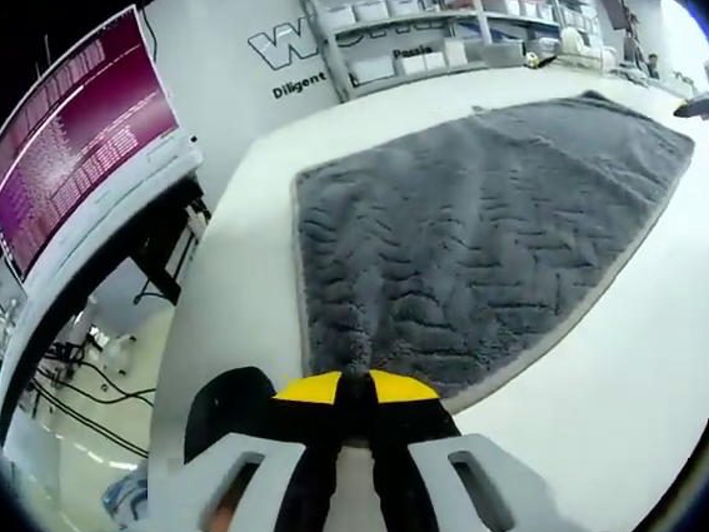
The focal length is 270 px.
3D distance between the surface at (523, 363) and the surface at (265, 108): 271.7 cm
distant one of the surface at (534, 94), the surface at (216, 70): The surface at (216, 70)
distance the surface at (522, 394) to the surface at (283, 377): 12.5 cm
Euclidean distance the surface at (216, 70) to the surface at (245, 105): 49.2 cm
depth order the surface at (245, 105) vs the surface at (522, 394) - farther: The surface at (245, 105)
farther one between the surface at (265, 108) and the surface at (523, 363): The surface at (265, 108)
